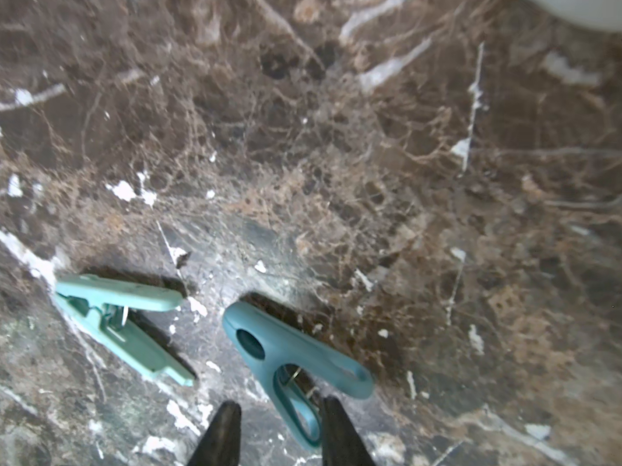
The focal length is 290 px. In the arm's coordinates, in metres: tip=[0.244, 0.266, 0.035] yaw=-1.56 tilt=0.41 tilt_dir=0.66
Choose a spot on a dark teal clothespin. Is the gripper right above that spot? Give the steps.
Dark teal clothespin: at (292, 352)
Where the gripper would land: (291, 388)
Offset right in the picture ≈ 0.001 m
Offset up in the picture ≈ 0.016 m
Picture right, in the arm's axes = (cos(yaw), sin(yaw)) = (cos(-1.56), sin(-1.56)) = (0.011, -1.000)
Picture up, in the arm's axes = (-sin(yaw), cos(yaw)) = (1.000, 0.011)
Move = offset right · picture right + offset up · picture up = 0.001 · (0.011, -1.000) + 0.016 · (1.000, 0.011) = (0.016, -0.001) m
New position = tip + move = (0.244, 0.266) + (0.016, -0.001) = (0.260, 0.265) m
Distance to move = √(0.016² + (-0.001)²) = 0.016 m
Lined up (within 0.02 m)? 0.016 < 0.02, so yes
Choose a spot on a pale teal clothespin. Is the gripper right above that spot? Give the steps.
Pale teal clothespin: at (119, 324)
Where the gripper would land: (291, 388)
Offset right in the picture ≈ -0.076 m
Offset up in the picture ≈ 0.015 m
Picture right, in the arm's axes = (cos(yaw), sin(yaw)) = (cos(-1.56), sin(-1.56)) = (0.011, -1.000)
Picture up, in the arm's axes = (-sin(yaw), cos(yaw)) = (1.000, 0.011)
Move = offset right · picture right + offset up · picture up = -0.076 · (0.011, -1.000) + 0.015 · (1.000, 0.011) = (0.014, 0.076) m
New position = tip + move = (0.244, 0.266) + (0.014, 0.076) = (0.258, 0.342) m
Distance to move = √(0.014² + 0.076²) = 0.077 m
Lined up (within 0.02 m)? 0.077 ≥ 0.02, so no
